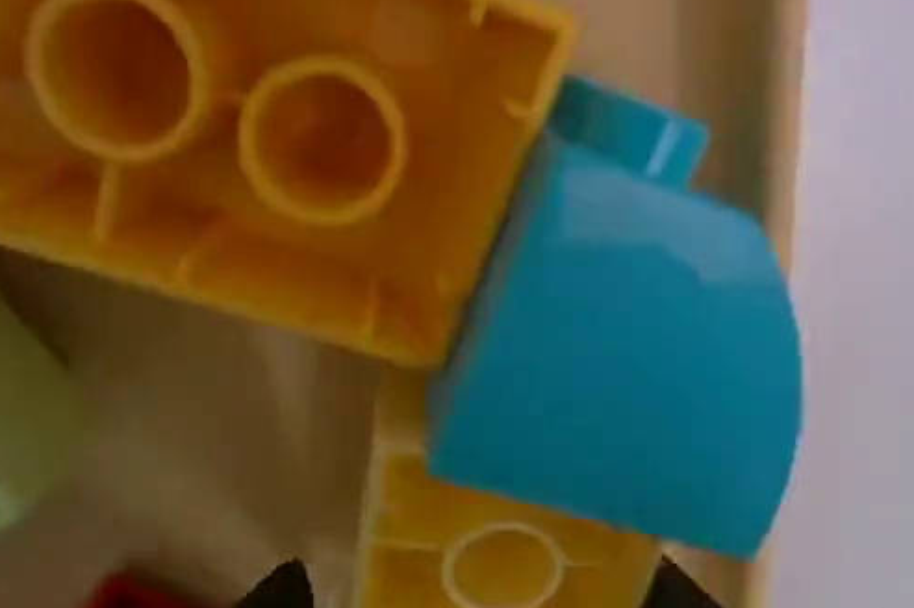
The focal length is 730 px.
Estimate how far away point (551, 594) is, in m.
0.081
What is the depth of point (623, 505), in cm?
6.4
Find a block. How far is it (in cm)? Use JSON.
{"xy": [616, 390], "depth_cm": 5.9}
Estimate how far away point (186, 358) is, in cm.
8.8
